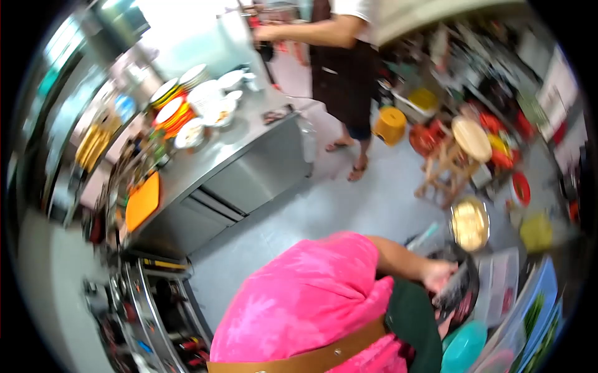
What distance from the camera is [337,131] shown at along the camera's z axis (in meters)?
1.577

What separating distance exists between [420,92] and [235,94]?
1.838 meters

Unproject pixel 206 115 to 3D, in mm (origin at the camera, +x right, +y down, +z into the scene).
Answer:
(-525, -412, 906)

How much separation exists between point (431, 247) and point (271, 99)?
108.5cm

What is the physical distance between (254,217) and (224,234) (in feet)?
0.976

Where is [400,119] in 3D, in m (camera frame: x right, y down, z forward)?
(0.775, -0.552, 1.284)

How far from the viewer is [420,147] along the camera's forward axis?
4.526ft

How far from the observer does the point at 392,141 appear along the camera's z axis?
4.656ft

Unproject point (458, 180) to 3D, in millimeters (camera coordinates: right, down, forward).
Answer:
(1122, -65, 1023)

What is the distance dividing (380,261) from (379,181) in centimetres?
123.8

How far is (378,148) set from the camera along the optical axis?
1495 millimetres

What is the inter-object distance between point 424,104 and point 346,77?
1482 millimetres

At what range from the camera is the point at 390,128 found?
1.315 meters

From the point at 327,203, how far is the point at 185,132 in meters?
1.149

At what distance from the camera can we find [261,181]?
60.06 inches

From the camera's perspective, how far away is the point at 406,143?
1487 mm

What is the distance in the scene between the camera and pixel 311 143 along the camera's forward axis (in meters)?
1.125

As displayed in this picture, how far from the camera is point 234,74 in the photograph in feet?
3.115
